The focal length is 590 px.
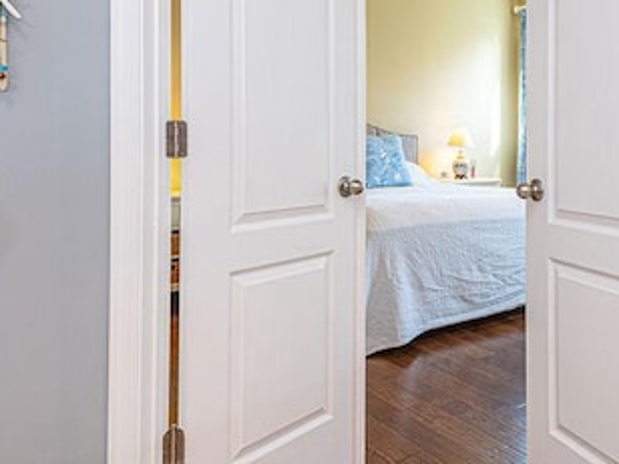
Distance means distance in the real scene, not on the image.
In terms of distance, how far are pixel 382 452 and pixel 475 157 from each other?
466cm

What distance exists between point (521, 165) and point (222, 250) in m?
5.43

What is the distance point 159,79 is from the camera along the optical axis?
4.58 ft

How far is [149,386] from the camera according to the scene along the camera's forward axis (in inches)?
57.3

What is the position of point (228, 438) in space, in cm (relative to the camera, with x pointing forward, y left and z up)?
(165, 19, -52)

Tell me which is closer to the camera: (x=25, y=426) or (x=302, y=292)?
(x=25, y=426)

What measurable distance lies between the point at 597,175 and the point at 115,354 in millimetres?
1195

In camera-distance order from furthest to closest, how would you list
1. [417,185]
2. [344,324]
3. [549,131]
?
[417,185] > [344,324] > [549,131]

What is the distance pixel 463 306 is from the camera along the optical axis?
341 centimetres

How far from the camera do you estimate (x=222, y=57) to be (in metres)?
1.54

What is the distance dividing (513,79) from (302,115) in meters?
5.45

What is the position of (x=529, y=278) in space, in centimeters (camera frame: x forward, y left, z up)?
(170, -66, -14)

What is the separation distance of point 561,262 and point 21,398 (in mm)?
1285

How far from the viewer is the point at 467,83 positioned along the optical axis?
6130 mm

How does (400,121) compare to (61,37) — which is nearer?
(61,37)

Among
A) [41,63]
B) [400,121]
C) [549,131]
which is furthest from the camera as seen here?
[400,121]

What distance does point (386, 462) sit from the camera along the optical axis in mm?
2089

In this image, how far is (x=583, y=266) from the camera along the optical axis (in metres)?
1.46

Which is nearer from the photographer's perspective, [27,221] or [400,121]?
[27,221]

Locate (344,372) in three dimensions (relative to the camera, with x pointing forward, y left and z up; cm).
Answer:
(193, -13, -44)

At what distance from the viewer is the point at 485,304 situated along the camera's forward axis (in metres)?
3.48

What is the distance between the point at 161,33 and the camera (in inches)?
55.2

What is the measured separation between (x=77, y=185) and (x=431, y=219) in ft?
7.15
